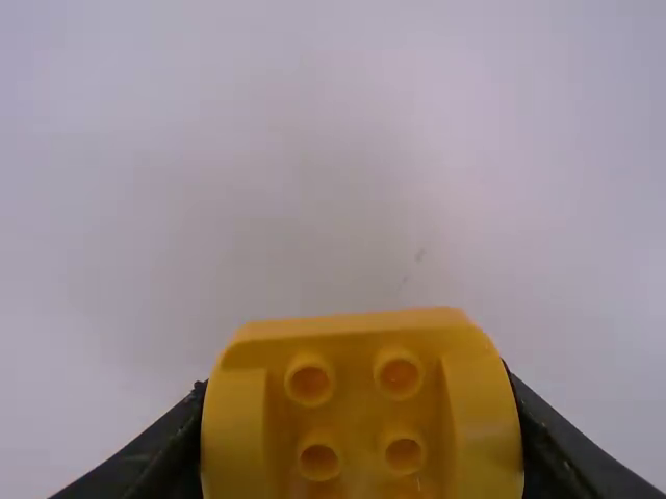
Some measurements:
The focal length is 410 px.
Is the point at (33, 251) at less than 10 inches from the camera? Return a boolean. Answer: true
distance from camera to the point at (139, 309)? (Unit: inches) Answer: 7.0 inches
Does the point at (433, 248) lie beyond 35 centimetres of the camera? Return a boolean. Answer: false
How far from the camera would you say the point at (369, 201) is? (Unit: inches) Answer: 6.3 inches
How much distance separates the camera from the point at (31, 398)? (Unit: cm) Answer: 19.4 centimetres
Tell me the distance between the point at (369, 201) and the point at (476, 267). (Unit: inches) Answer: 2.0 inches
